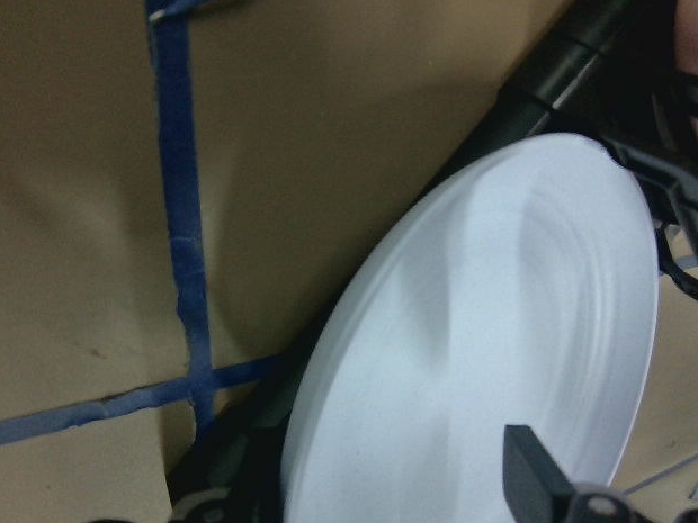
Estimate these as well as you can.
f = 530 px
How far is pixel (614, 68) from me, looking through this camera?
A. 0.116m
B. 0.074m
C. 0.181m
C.
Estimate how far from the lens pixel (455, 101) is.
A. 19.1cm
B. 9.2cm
A.
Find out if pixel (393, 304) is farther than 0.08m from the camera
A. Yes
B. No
A.
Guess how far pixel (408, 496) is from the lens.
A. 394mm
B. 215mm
B.
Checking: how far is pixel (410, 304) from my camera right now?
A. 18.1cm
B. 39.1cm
A.
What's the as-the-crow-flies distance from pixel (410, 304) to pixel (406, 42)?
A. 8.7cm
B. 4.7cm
A.
